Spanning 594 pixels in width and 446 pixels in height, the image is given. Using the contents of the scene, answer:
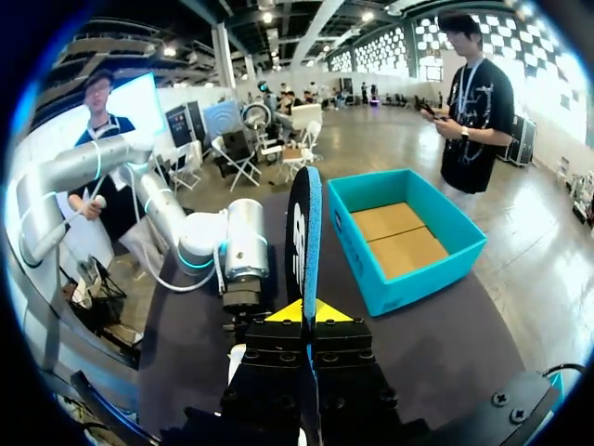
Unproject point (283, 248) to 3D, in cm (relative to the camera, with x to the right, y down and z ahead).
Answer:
(-7.9, 5.9, 57.4)

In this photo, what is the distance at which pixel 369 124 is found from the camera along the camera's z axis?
486.0cm

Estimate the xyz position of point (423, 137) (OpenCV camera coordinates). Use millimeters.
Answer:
(2778, -2219, 3828)

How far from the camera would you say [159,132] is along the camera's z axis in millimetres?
1230

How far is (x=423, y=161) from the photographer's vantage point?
9.230 feet

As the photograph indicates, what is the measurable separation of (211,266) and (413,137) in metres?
4.829

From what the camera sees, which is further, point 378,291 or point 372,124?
point 372,124

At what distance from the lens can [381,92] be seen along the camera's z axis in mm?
5598

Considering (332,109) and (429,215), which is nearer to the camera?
(429,215)

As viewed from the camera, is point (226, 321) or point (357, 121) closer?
point (226, 321)

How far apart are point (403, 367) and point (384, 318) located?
0.123 meters

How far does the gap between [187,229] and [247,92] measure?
7.486m

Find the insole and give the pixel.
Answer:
(303, 228)

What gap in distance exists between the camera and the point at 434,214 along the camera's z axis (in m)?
0.501

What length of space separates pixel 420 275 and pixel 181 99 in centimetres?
580.7

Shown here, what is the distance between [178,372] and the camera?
291 mm

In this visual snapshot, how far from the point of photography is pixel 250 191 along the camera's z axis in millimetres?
2573

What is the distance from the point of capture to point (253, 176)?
292.5cm
